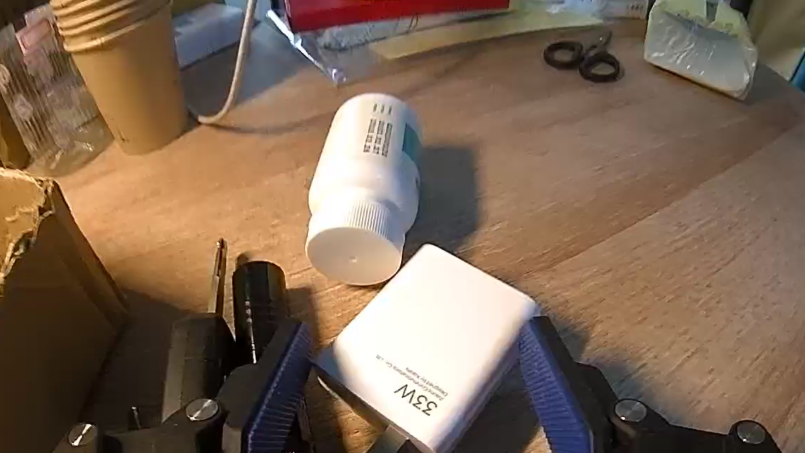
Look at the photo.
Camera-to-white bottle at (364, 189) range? 150 mm
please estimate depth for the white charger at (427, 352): 115 mm
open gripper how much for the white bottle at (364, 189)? 40 mm
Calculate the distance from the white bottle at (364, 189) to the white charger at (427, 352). 61 mm
